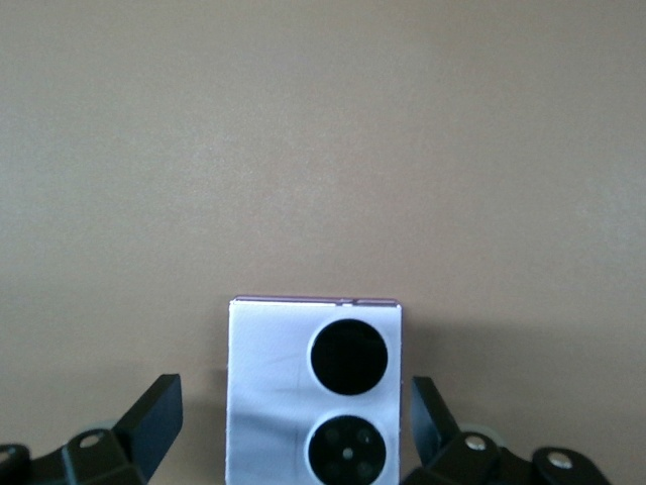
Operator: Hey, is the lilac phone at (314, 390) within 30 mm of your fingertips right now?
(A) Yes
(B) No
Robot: (A)
